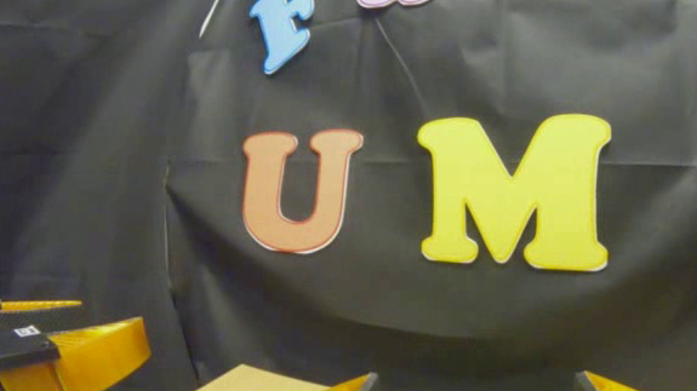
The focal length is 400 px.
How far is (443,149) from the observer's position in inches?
28.01

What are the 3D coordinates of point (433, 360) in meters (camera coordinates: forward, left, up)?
(0.725, -0.155, -0.387)

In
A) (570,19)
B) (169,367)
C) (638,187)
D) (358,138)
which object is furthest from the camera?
(169,367)

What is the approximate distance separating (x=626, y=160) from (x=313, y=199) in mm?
626

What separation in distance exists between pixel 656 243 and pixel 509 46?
500mm

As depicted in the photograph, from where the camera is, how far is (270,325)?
924 millimetres

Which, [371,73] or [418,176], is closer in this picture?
[418,176]

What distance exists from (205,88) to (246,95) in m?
0.163

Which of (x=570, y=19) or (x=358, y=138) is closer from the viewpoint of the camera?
(x=570, y=19)

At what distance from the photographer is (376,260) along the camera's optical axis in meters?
0.772

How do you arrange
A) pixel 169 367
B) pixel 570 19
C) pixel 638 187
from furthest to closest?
pixel 169 367 → pixel 570 19 → pixel 638 187

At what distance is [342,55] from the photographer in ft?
2.786

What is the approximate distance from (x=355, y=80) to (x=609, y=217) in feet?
1.992

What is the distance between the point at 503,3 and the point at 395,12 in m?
0.240

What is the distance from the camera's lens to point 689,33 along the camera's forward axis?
0.458 meters

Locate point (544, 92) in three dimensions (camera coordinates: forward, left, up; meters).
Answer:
(0.610, -0.338, 0.218)

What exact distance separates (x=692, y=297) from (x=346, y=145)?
2.519ft

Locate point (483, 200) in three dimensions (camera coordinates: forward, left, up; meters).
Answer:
(0.666, -0.240, -0.009)

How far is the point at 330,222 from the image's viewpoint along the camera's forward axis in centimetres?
81.8

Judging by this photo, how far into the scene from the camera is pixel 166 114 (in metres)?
1.000

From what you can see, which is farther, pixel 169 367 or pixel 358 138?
pixel 169 367

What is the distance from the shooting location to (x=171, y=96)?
101.0cm

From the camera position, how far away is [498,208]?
0.650m
